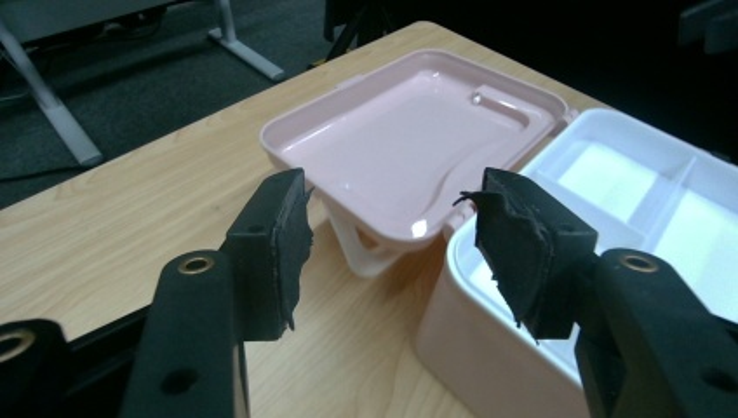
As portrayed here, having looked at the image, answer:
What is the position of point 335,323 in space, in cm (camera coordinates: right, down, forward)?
(-2.7, 9.1, 30.3)

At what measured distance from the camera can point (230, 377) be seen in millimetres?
49

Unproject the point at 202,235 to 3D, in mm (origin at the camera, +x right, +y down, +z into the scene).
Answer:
(-153, 24, 346)

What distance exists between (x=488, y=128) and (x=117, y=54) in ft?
6.243

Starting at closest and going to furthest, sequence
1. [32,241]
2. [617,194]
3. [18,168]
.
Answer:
[617,194], [32,241], [18,168]

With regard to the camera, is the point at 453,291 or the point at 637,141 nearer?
the point at 453,291

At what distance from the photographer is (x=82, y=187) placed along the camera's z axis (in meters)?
0.370

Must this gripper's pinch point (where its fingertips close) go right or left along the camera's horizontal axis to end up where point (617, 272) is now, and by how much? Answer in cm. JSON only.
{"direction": "right", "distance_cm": 4.0}

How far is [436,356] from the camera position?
0.846ft

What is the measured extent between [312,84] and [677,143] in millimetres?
405

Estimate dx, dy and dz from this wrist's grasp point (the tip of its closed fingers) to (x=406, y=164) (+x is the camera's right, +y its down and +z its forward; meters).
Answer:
(0.024, -0.030, 0.184)

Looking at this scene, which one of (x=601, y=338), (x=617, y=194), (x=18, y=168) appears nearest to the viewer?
(x=601, y=338)

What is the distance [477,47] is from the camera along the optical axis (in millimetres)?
614

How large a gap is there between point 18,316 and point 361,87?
32.8 centimetres

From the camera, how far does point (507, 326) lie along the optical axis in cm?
17.6

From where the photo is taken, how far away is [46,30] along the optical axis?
4.341ft

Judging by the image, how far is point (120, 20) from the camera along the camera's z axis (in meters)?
1.705

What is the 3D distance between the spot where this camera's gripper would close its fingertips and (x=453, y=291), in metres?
0.107

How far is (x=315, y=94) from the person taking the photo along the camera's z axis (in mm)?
498

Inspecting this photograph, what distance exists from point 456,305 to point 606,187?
164mm

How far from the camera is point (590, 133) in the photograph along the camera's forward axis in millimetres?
301

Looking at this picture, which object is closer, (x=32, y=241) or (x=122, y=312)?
(x=122, y=312)

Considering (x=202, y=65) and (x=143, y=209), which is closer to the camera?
(x=143, y=209)

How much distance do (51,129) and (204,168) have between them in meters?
1.363

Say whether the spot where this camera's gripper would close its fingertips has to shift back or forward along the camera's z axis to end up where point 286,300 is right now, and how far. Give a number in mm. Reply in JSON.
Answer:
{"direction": "back", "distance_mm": 29}

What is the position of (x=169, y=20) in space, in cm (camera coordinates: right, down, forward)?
(-100.2, -95.1, 188.2)

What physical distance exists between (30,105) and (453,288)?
1843 millimetres
